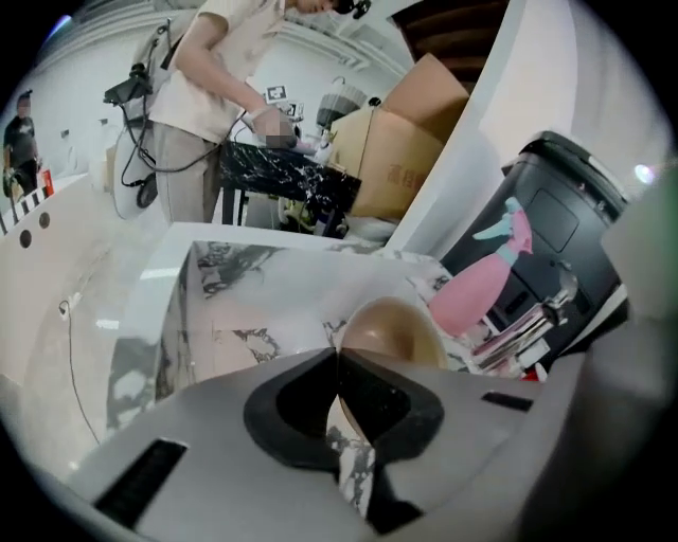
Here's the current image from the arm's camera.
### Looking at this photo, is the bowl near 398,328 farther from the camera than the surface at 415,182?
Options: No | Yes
No

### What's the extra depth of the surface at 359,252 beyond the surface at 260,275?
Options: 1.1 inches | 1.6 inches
1.6 inches

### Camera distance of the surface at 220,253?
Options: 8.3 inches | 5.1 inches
5.1 inches

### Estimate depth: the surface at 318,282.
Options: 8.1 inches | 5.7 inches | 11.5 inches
8.1 inches

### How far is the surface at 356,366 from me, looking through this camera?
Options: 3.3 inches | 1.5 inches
3.3 inches

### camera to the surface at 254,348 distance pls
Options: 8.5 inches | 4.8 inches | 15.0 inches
8.5 inches

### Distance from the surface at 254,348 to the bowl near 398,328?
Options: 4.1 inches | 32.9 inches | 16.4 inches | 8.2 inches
8.2 inches

